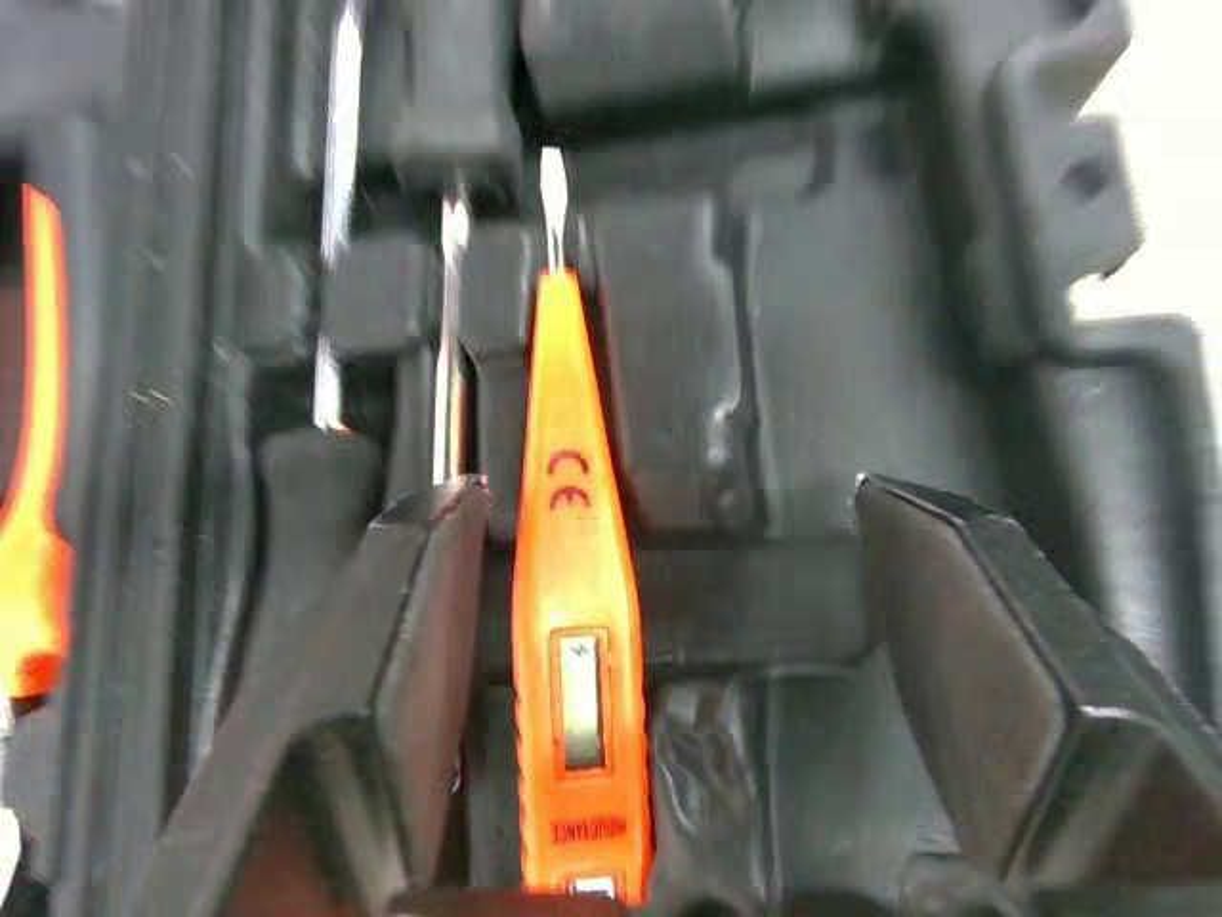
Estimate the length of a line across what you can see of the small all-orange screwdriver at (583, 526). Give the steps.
Actual size: about 1.5 cm
Edges: (517, 529), (622, 525)
Size in the image = sqrt((622 - 517)^2 + (529 - 525)^2) = 105 px
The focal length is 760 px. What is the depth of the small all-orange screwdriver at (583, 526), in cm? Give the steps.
Depth = focal length * actual size / size in the image = 760 * 1.5 / 105 = 10.9 cm
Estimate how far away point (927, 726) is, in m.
0.084
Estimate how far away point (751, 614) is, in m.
0.106
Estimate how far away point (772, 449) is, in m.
0.115
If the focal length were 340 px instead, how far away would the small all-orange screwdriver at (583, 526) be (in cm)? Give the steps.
Depth = focal length * actual size / size in the image = 340 * 1.5 / 105 = 4.9 cm
